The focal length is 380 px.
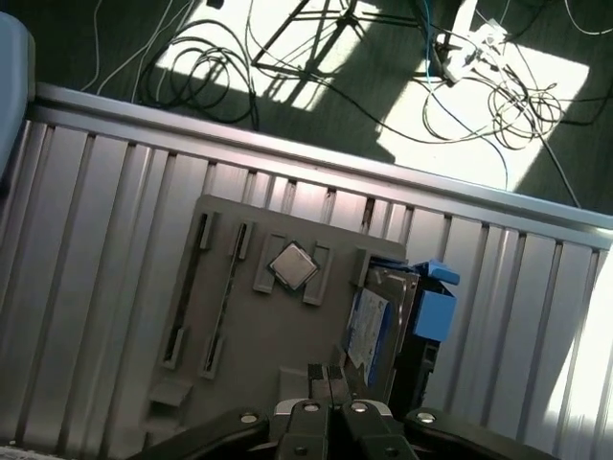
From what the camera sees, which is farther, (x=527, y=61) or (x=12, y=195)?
(x=527, y=61)

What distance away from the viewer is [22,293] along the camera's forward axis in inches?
14.04

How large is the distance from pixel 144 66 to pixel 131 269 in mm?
1090

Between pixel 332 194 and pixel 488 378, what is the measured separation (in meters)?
0.241

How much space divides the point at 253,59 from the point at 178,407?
1.144 m

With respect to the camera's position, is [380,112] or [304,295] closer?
[304,295]

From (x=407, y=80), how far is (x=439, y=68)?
0.114m

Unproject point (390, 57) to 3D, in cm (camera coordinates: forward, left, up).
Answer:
(124.2, -27.6, 58.7)

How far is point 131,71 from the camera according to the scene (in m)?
1.213

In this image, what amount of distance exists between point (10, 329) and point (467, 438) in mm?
414

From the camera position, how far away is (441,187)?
378 millimetres

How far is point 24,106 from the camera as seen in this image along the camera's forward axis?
33.4 centimetres

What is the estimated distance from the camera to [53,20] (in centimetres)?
121.3

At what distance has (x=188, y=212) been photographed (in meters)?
0.368

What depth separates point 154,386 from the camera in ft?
1.170

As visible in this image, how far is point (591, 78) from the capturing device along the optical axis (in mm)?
1258

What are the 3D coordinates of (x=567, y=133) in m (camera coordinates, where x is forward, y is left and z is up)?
(1.254, -0.874, 0.339)

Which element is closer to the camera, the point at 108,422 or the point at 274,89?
the point at 108,422

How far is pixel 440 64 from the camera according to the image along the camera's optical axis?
1.237 metres

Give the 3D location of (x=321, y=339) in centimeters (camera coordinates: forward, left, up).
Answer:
(36.0, -1.4, -10.0)

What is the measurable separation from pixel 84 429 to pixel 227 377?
0.147 meters
